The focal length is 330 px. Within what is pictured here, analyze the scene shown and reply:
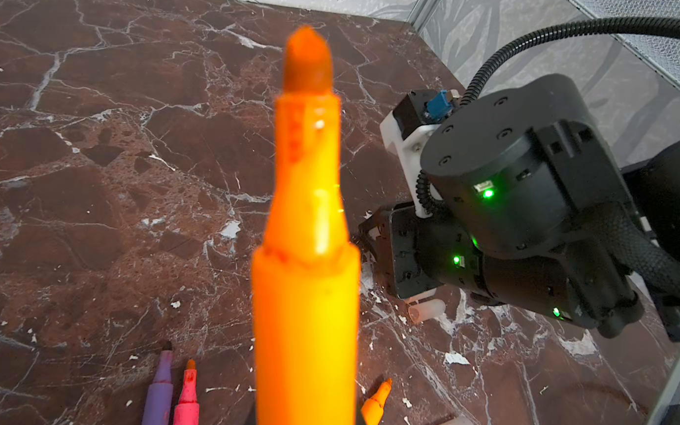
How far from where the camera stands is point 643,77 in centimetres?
56.3

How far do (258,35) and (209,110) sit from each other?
184mm

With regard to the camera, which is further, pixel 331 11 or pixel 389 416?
pixel 331 11

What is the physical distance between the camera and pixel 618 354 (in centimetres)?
44.4

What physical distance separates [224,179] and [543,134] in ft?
0.873

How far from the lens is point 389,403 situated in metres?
0.278

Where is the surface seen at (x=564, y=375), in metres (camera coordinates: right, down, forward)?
(0.237, 0.163, 0.383)

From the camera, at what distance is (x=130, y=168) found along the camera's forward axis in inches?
11.11

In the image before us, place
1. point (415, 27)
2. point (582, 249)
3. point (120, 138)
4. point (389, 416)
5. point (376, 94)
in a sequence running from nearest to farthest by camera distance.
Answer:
point (582, 249) → point (389, 416) → point (120, 138) → point (376, 94) → point (415, 27)

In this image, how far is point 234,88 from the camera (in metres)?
0.399

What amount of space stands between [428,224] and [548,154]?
0.386 ft

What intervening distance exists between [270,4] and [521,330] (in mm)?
570

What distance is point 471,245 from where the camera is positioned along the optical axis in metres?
0.229

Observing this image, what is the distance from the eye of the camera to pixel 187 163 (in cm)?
31.2

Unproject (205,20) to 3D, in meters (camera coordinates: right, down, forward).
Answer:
(-0.190, -0.250, 0.444)

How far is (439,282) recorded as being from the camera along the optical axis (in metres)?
0.280

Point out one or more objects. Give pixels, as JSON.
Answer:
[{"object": "orange pen", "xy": [305, 325]}]

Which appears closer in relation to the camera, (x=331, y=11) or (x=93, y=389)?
(x=93, y=389)
